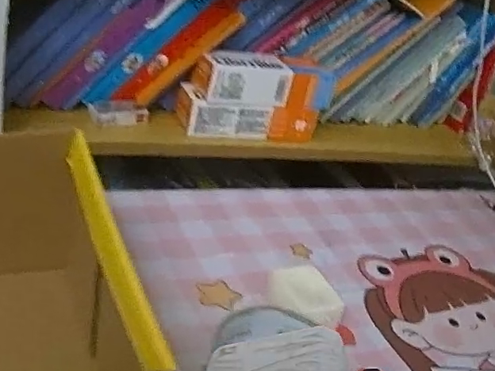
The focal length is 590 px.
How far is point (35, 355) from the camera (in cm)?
35.8
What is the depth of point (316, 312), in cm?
43.3
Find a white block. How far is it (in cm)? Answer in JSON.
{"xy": [296, 288], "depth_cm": 44.7}
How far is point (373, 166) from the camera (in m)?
0.87
